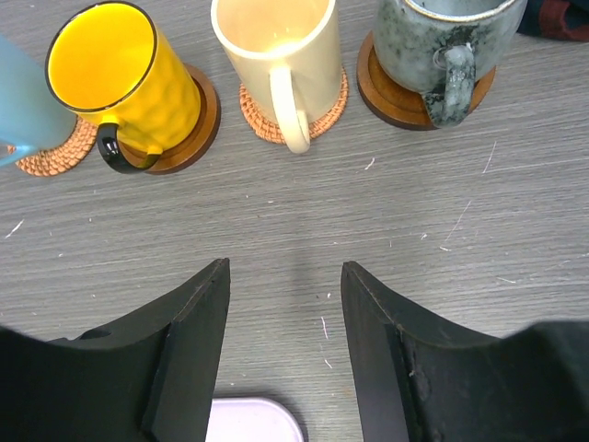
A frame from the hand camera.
remaining gripper advance to the orange-yellow cup @ (115, 71): 209mm
closest to end effector among the blue cup @ (35, 123) and the brown coaster @ (396, 105): The brown coaster
forward reach from the fingertips to the woven coaster @ (53, 161): 188mm
gripper lateral delta to the orange-yellow cup @ (115, 71): 144mm to the left
the woven coaster @ (53, 161) horizontal side vs hand: Left
